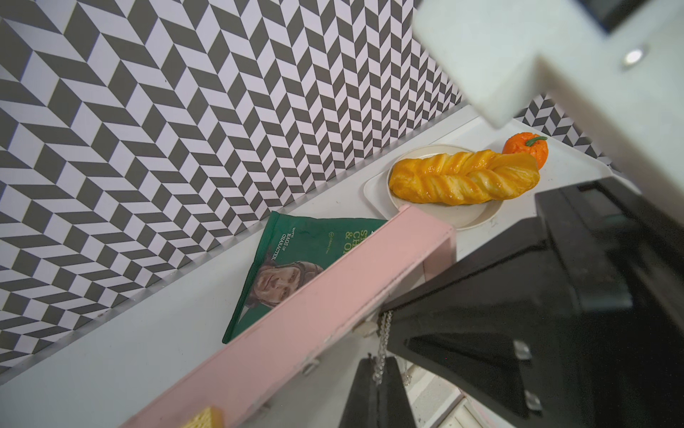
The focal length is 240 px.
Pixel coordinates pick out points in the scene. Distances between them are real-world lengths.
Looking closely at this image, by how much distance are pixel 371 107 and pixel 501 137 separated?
28.5cm

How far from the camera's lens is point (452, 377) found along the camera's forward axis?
0.333ft

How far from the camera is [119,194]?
0.287 meters

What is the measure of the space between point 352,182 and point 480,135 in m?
0.297

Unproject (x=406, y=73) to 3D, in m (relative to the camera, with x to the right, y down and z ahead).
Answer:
(0.083, -0.265, 0.435)

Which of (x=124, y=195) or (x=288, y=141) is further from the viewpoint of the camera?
(x=288, y=141)

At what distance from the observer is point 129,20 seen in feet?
0.710

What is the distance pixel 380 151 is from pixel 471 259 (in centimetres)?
44.9

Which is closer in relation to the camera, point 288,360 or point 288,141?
point 288,360

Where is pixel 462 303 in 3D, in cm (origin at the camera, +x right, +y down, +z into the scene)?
(3.4, 2.4, 8.2)

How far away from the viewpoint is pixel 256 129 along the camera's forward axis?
33.7 centimetres

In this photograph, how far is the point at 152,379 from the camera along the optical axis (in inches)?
11.96

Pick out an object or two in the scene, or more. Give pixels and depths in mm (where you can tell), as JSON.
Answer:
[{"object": "green crisp bag", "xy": [296, 259], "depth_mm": 365}, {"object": "thin silvery jewelry chain", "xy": [382, 341]}]

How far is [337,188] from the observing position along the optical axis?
18.00 inches

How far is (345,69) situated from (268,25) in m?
0.120

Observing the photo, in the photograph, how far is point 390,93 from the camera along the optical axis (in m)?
0.440

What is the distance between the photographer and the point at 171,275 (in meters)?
0.390
